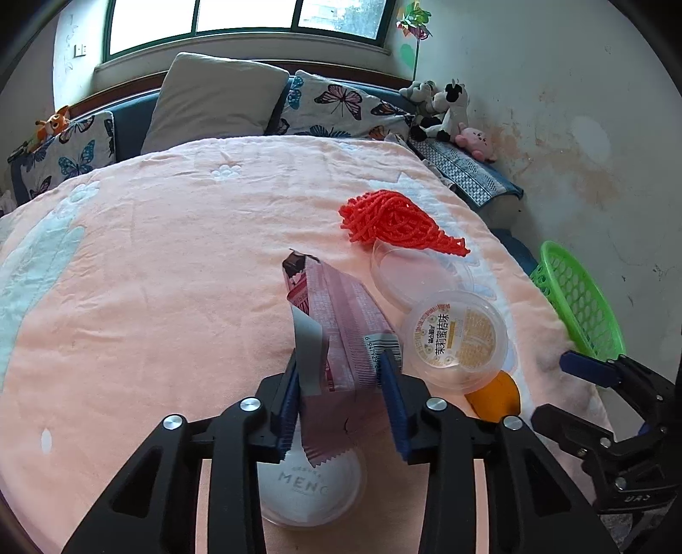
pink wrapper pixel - <341, 328>
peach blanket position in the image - <149, 277>
